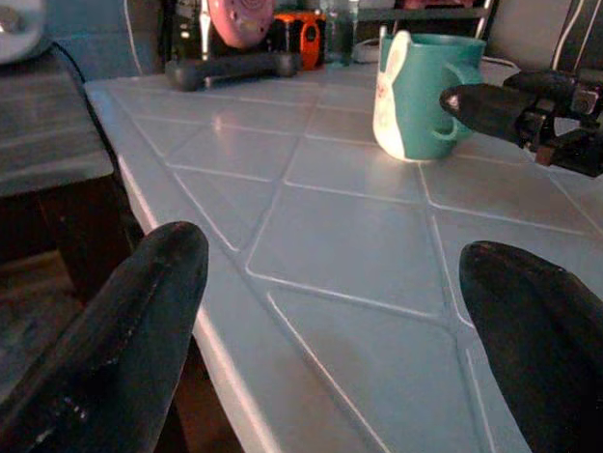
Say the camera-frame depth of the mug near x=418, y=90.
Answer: 0.305m.
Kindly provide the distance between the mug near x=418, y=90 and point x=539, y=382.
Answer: 0.275m.
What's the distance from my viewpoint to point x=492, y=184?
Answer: 0.311m.
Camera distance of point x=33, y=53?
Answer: 0.646m.
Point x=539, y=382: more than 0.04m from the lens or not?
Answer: Yes.
